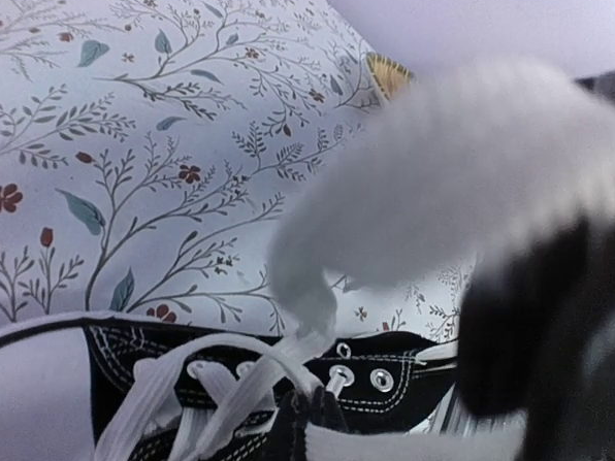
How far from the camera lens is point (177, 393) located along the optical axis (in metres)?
0.124

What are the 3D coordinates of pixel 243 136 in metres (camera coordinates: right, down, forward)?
(-0.045, -0.066, 0.237)

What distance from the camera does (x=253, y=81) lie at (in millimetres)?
274

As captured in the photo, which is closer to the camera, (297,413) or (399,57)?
(297,413)

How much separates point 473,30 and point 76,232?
58.3 cm

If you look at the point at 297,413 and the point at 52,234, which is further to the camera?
the point at 52,234

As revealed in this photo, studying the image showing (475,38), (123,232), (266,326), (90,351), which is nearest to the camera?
(90,351)

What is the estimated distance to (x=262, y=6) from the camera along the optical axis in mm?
356

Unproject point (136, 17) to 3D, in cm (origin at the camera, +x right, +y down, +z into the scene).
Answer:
(-13.7, -17.0, 22.3)

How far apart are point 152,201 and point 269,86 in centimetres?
16.5

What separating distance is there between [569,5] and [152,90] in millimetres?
579

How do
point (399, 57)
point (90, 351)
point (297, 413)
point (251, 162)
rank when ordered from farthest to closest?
point (399, 57) → point (251, 162) → point (90, 351) → point (297, 413)

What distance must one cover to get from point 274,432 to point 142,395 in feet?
0.255

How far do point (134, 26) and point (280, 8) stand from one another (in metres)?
0.227

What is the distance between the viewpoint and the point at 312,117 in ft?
0.996

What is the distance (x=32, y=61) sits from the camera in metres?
0.153

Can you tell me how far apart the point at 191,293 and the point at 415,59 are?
0.539 m

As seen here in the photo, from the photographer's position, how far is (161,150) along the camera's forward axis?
19.0cm

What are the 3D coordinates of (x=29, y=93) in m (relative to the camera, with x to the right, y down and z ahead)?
(-0.158, -0.078, 0.146)

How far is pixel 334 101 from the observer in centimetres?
34.3

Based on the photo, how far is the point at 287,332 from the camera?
192 millimetres

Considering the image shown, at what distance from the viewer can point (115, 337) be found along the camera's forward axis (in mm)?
130

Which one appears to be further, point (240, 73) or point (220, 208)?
point (240, 73)
